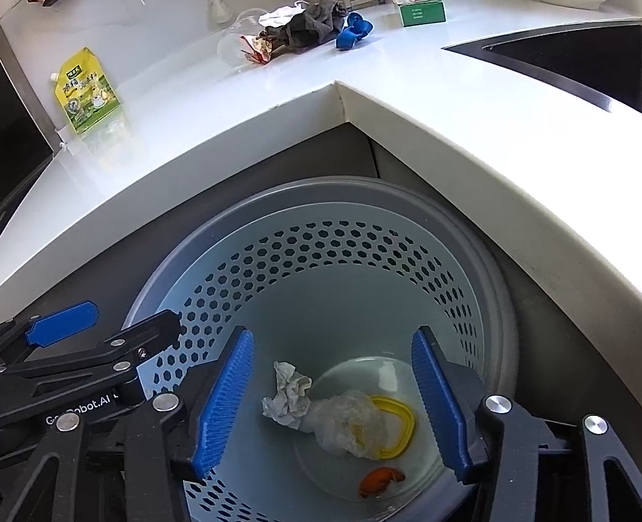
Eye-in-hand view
crumpled white paper ball pixel = (x=286, y=393)
sensor-to-small orange scrap distance (cm) = 31.1
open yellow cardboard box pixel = can't see any open yellow cardboard box
further back: the surface at (x=109, y=69) or the surface at (x=413, y=263) = surface at (x=109, y=69)
